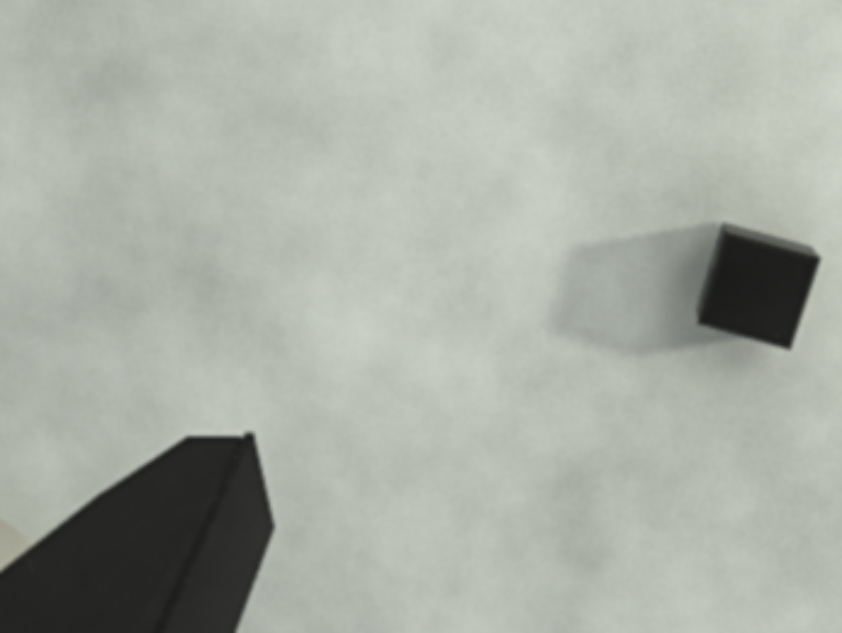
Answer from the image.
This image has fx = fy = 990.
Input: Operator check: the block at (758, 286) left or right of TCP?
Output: Right.
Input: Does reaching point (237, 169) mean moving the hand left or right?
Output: Left.
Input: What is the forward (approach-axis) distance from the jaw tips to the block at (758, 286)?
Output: 0.135 meters.
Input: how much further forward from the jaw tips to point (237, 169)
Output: 0.184 meters.
